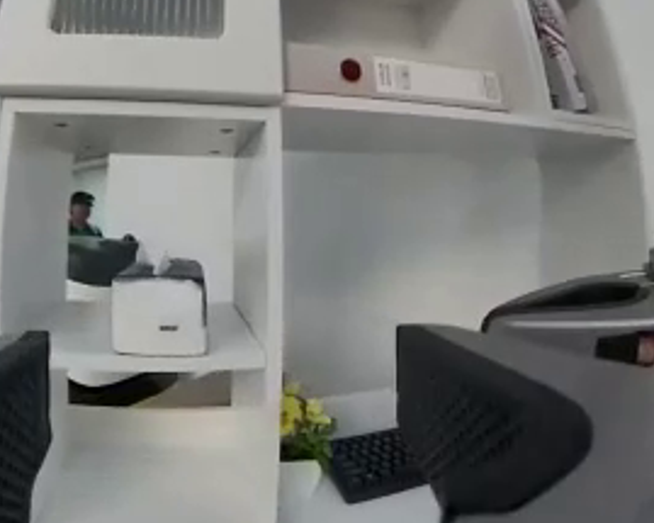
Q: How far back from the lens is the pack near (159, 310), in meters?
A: 0.314 meters
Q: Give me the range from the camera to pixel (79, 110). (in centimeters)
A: 26.7 centimeters
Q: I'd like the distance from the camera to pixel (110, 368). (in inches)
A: 11.8 inches
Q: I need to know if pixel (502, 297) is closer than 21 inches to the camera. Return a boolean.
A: False
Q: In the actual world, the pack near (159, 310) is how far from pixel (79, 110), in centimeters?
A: 20.5 centimeters
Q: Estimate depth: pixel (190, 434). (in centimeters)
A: 53.3 centimeters
